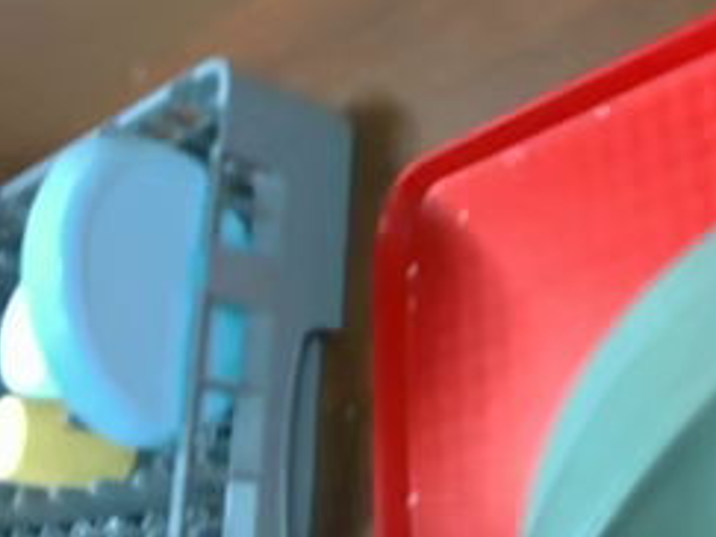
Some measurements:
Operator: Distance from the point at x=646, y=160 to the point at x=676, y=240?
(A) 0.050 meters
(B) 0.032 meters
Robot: A
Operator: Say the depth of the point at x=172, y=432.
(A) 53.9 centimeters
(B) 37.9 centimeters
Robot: A
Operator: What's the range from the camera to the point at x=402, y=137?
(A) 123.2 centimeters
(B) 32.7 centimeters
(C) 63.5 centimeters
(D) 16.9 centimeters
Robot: C
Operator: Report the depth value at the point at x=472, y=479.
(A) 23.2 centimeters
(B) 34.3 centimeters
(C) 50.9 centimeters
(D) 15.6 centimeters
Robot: C
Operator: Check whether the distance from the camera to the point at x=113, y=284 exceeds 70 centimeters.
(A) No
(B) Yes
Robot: A
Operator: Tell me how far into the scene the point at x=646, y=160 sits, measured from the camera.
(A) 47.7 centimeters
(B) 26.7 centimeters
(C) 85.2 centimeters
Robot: A
